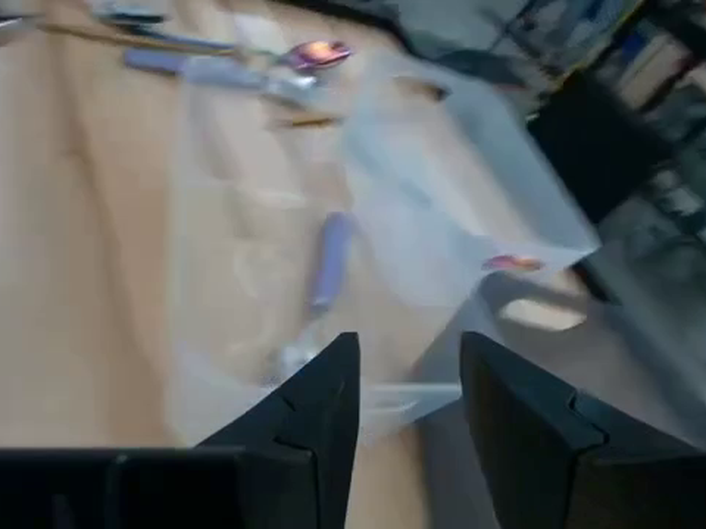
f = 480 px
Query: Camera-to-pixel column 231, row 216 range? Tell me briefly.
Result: I'd estimate 31.0 centimeters.
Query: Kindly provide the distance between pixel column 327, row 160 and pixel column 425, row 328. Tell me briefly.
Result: My estimate is 16.4 centimeters.
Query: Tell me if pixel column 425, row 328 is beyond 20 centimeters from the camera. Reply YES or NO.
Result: YES
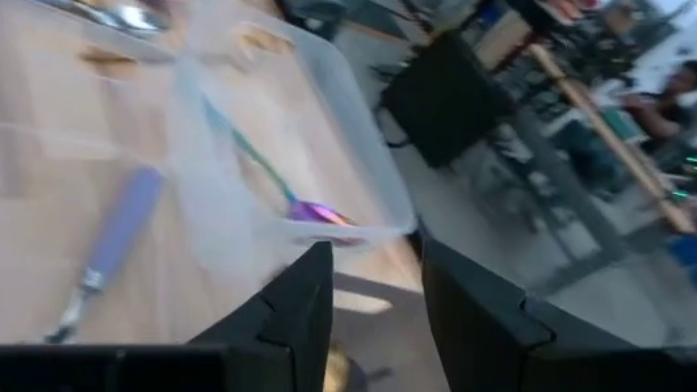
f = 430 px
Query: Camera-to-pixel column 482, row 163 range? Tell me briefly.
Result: I'd estimate 289.1 centimeters.
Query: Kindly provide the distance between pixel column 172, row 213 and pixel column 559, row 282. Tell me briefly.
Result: My estimate is 274.1 centimeters.
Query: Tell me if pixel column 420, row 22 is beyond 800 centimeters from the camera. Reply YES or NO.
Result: NO
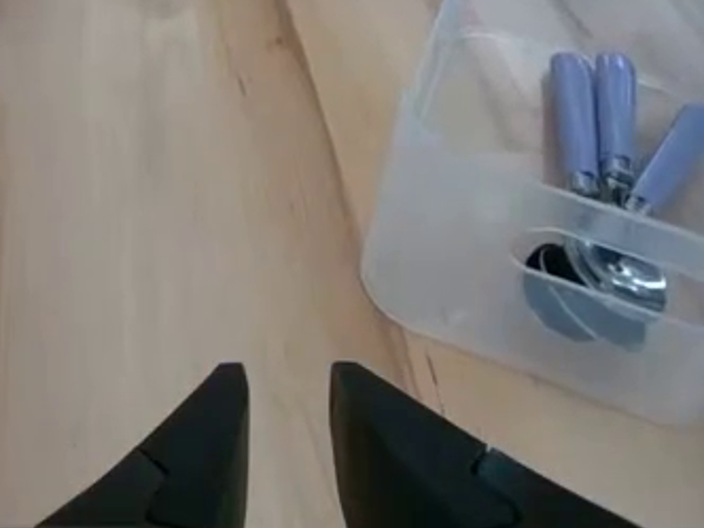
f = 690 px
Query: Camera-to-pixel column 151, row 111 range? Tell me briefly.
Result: I'd estimate 26.8 centimeters.
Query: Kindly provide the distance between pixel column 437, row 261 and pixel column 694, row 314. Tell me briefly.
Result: My estimate is 11.2 centimeters.
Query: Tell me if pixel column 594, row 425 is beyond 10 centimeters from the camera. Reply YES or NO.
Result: YES
